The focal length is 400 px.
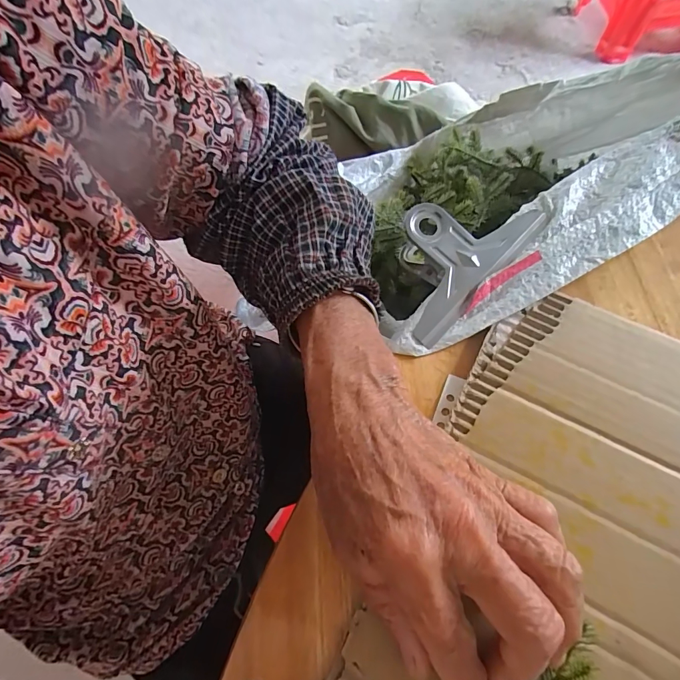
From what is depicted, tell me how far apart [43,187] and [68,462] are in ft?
0.421

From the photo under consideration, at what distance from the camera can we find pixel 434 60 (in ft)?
4.824

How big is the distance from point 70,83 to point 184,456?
255 mm

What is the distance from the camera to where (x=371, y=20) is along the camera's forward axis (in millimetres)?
1496

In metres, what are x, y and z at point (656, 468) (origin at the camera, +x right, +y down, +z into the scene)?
(0.159, 0.064, 0.199)

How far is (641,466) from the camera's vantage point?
0.199 m

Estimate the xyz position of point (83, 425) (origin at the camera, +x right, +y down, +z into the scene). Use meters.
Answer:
(-0.129, 0.043, 0.205)

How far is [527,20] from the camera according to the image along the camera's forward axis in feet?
4.914

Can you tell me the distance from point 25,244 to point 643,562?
1.000 ft

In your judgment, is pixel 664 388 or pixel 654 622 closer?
pixel 654 622

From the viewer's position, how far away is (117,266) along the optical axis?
8.30 inches

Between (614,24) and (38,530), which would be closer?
(38,530)

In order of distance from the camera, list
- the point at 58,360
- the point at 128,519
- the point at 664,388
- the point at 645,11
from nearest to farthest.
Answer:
the point at 58,360
the point at 664,388
the point at 128,519
the point at 645,11

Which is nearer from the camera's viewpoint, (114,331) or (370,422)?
(370,422)

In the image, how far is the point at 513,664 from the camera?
147 mm

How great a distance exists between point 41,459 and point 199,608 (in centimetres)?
24.7

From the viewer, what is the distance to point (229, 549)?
37.4cm

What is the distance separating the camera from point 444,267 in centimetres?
25.9

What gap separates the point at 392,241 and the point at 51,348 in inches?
10.81

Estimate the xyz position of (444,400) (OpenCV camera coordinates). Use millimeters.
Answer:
(59, 34, 226)

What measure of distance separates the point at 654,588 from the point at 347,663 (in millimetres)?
142

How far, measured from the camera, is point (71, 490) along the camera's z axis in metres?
0.213

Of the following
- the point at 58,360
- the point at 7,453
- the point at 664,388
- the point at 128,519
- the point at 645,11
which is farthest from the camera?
the point at 645,11
